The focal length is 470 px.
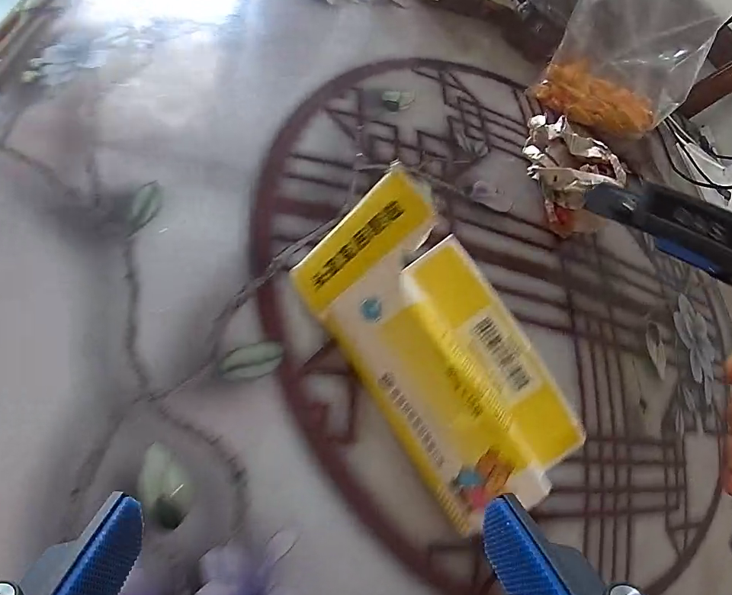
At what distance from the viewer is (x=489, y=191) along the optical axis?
11.87 inches

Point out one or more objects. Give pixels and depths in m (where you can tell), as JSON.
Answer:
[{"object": "crumpled wrapper", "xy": [573, 166], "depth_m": 0.278}, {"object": "yellow box", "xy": [436, 349], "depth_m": 0.186}, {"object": "clear plastic bag", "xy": [627, 14]}, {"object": "patterned table", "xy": [24, 334], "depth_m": 0.164}]

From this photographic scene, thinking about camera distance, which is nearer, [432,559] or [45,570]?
[45,570]

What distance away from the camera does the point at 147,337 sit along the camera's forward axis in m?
0.184

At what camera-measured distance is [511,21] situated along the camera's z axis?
0.426 meters

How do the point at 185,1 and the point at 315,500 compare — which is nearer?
the point at 315,500

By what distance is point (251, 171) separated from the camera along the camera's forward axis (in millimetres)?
240

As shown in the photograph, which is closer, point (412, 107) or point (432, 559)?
point (432, 559)

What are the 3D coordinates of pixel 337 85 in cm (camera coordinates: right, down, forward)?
(-1.6, -14.6, 29.8)

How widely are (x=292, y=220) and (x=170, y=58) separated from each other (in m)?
0.152

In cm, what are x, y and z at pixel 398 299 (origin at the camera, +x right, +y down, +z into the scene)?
(1.3, 0.1, 19.1)

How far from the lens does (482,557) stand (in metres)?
0.194

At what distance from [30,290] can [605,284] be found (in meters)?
0.353

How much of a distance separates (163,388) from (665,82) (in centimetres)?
52.1

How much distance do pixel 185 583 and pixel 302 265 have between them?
5.78 inches

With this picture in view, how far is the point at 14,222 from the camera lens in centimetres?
18.2

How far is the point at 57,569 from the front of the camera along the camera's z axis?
0.203 feet

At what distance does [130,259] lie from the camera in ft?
0.643
